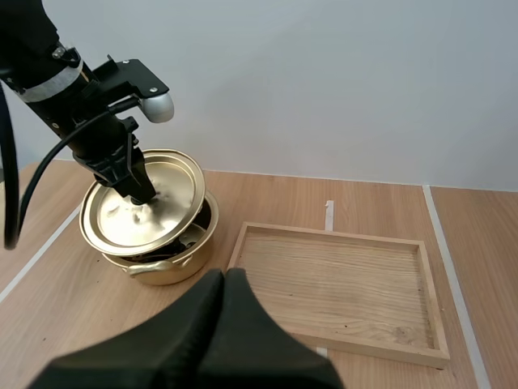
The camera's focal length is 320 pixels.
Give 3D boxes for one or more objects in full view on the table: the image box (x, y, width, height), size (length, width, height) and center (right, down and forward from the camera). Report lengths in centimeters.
- gold cooking pot: [103, 190, 116, 95]; [14.3, 5.0, 8.7]; [-10.6, 9.0, 41.2] cm
- wooden tray: [229, 223, 220, 146]; [25.9, 16.0, 2.2]; [8.7, 11.7, 40.8] cm

